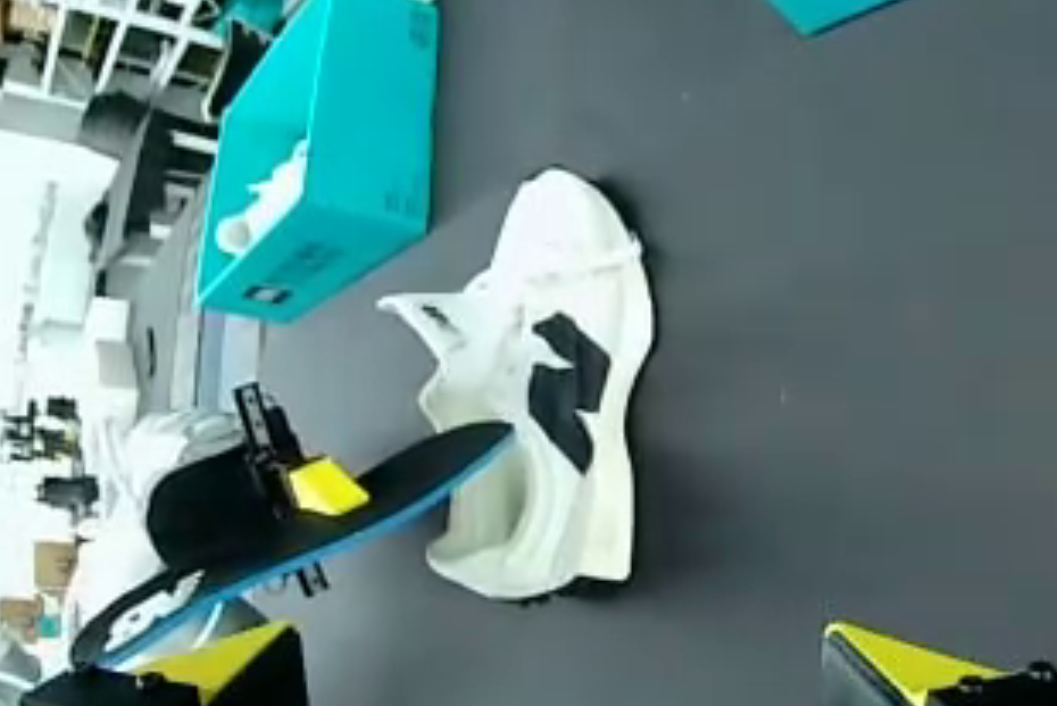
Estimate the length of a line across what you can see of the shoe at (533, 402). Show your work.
Real span ≈ 24.4 cm
Endpoints: (501, 229), (568, 584)
Apparent span = √((568 − 501)² + (584 − 229)²) = 361 px
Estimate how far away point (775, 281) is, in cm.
40.0
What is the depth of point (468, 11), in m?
0.70
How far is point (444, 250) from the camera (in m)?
0.66
